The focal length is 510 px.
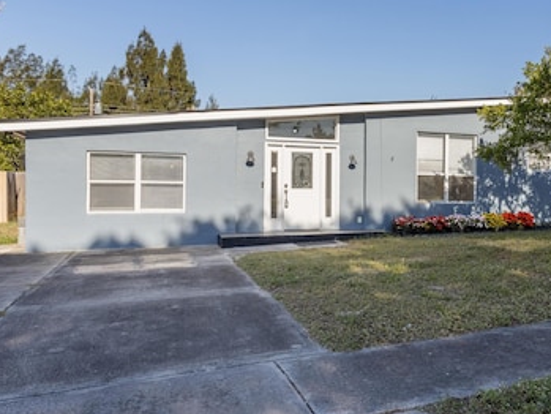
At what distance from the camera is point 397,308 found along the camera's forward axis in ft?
17.4

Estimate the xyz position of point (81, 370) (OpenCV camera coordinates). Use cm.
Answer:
(-139, 119, 422)

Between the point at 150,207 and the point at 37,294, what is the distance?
4.54 meters

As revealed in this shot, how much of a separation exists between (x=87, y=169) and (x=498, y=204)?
9684 mm

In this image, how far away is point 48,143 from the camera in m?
10.9

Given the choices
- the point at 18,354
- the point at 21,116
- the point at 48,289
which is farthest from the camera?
the point at 21,116

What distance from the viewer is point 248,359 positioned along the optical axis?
423 centimetres

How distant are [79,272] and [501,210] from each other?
9768 mm

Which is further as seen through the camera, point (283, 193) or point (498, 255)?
point (283, 193)

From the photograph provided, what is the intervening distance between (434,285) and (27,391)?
4399mm

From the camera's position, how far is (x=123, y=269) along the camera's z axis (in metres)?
8.75

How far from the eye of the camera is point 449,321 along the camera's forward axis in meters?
4.79

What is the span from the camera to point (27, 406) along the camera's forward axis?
3.63 m

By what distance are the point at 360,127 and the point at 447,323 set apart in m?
7.82

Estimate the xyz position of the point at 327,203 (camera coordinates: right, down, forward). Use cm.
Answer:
(127, -10, 1218)

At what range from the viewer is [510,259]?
7.84 metres

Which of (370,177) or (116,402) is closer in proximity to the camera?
(116,402)

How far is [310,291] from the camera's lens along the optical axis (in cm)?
638

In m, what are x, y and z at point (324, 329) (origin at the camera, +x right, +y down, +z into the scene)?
(0.47, 1.12, 4.83)

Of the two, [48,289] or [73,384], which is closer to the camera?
[73,384]

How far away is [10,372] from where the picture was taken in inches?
168

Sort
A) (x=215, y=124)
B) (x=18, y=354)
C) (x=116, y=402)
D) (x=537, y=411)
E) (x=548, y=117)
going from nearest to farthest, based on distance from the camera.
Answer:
(x=537, y=411) < (x=116, y=402) < (x=18, y=354) < (x=548, y=117) < (x=215, y=124)

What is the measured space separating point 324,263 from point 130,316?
3.36 meters
